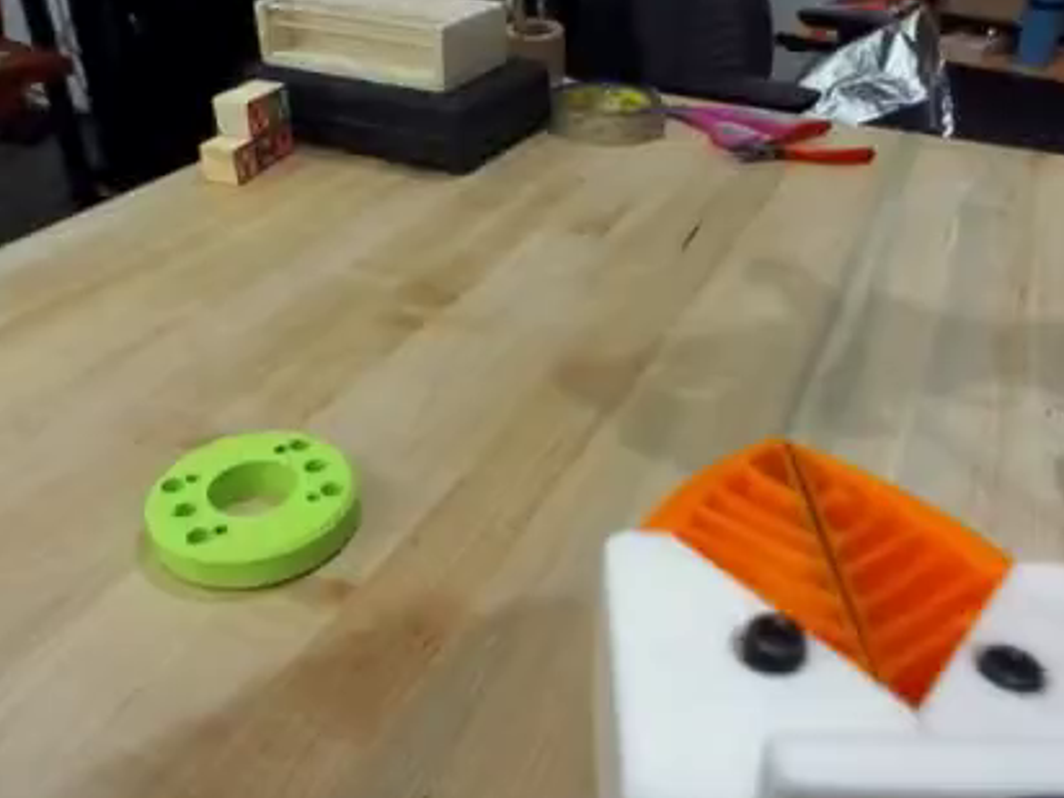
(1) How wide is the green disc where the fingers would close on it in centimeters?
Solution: Roughly 8.5 centimeters.
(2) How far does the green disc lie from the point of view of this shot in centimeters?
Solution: Roughly 42.1 centimeters.
